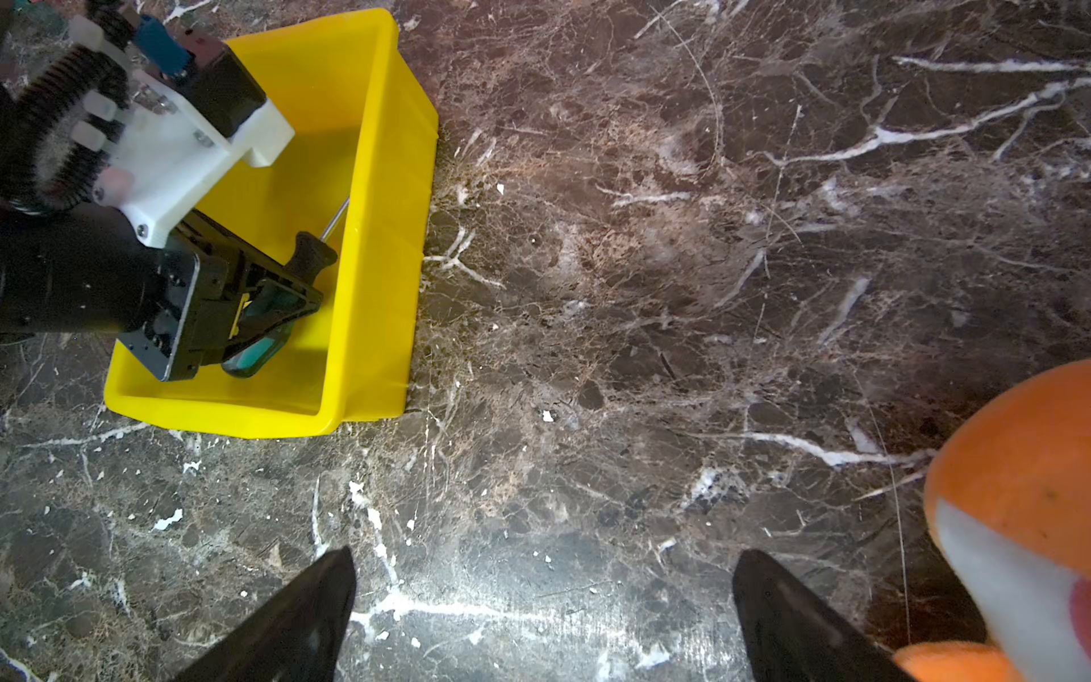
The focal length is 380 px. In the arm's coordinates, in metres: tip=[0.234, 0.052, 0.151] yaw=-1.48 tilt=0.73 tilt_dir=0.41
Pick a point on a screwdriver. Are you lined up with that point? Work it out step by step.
Screwdriver: at (312, 257)
Where the gripper would land, going straight down: (600, 490)
Gap right in the picture ≈ -0.178 m
Gap up in the picture ≈ 0.140 m
Picture right, in the arm's axes = (cos(yaw), sin(yaw)) = (cos(-1.48), sin(-1.48)) = (0.091, -0.996)
Picture up, in the arm's axes = (-sin(yaw), cos(yaw)) = (0.996, 0.091)
Move = gap right × picture right + gap up × picture up = -0.178 × (0.091, -0.996) + 0.140 × (0.996, 0.091) = (0.123, 0.190) m
Target = tip + move = (0.234, 0.052) + (0.123, 0.190) = (0.357, 0.242) m
Length of the move = √(0.123² + 0.190²) = 0.226 m
Lined up (within 0.02 m)? 0.226 ≥ 0.02, so no
